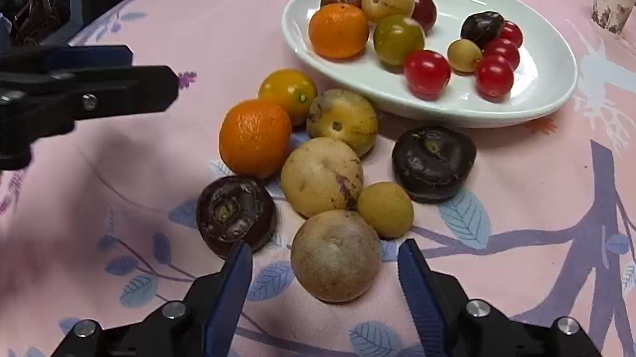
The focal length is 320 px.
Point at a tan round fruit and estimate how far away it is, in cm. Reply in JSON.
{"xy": [335, 252], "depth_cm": 12.5}
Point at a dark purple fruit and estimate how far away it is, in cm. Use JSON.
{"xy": [236, 210], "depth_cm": 15.3}
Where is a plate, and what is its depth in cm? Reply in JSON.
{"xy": [545, 77], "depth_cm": 21.7}
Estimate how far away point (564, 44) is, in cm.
21.7
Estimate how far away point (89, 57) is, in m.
0.147
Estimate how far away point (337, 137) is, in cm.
17.9
